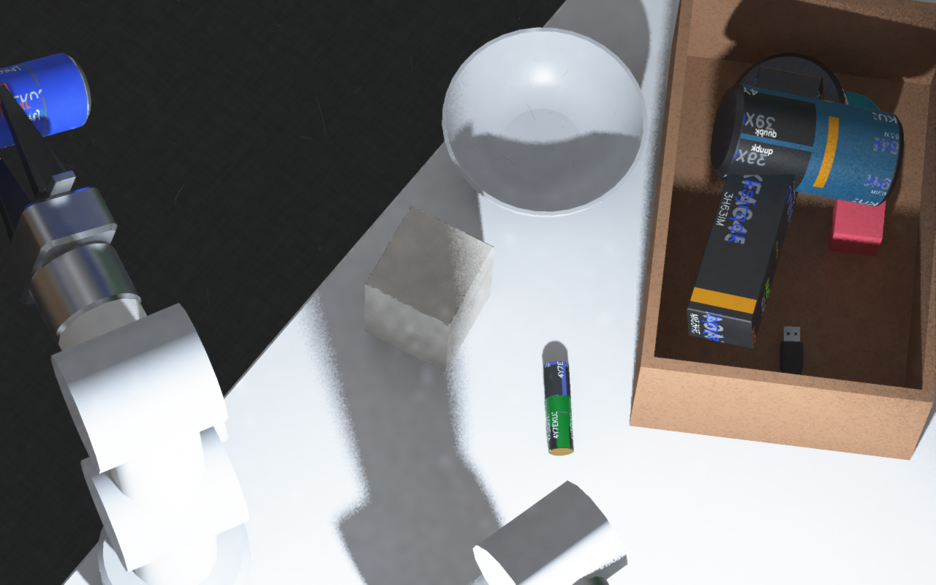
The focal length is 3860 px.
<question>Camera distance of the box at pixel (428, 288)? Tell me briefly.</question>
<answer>The box at pixel (428, 288) sits 2.67 metres from the camera.</answer>
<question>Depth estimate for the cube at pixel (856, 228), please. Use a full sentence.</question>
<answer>Along the camera's viewing axis, the cube at pixel (856, 228) is 2.75 metres out.</answer>
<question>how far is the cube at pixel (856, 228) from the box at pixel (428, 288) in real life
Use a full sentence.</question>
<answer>The segment joining the box at pixel (428, 288) and the cube at pixel (856, 228) has a length of 0.32 metres.</answer>
